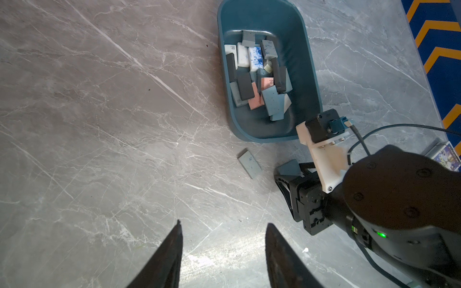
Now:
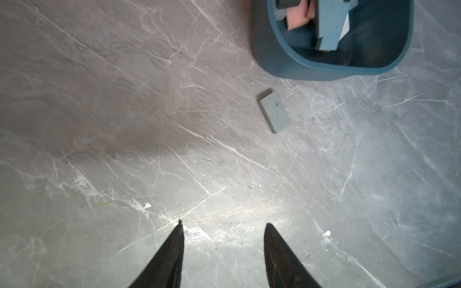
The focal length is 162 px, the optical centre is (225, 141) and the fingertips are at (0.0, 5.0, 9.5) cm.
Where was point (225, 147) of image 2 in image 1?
[218, 193]
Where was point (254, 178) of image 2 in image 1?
[242, 213]
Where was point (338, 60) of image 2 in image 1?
[288, 123]
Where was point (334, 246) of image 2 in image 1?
[313, 260]
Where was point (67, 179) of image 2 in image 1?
[115, 232]
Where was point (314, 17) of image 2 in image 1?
[264, 104]
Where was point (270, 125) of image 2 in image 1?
[248, 173]
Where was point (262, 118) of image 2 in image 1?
[242, 169]
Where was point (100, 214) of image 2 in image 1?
[136, 255]
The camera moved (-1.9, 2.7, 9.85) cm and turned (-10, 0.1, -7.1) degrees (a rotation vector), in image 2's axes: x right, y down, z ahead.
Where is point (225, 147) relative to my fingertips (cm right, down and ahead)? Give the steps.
In image 1: (218, 193)
Lens distortion: small, but non-square pixels can throw off triangulation
Estimated depth ≈ 19.7 cm
Right of the camera = (x − centre x) × depth ÷ focal length = (225 − 225) × 19.7 ÷ 162 = 0.0 cm
Down from the camera = (y − centre y) × depth ÷ focal length = (147 − 141) × 19.7 ÷ 162 = 0.7 cm
From the fingertips = (right, down, depth) − fingertips = (0.0, 0.7, 19.7) − (0.0, 5.0, 9.5) = (0.0, -4.3, 10.2) cm
Between the fingers? no
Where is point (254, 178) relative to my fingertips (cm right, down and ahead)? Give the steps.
In image 1: (242, 213)
Lens distortion: small
Without the rotation = (242, 213) rotated by (10, -0.1, 7.1) degrees = (234, 183)
Disparity in x = 234 − 254 = -20 px
Pixels from centre = 234 − 225 = 9 px
Depth = (focal length × move right − pixels from centre × move ahead) ÷ disparity = (162 × (-1.9) − 9 × 9.85) ÷ (-20) = (-307.8 − 88.65) ÷ (-20) = -396.45 ÷ (-20) = 19.8 cm
Right of the camera ≈ 3.6 cm
Down from the camera ≈ 4.2 cm
From the fingertips = (right, down, depth) − fingertips = (3.6, 4.2, 19.8) − (0.0, 5.0, 9.5) = (3.6, -0.8, 10.3) cm
Between the fingers? no
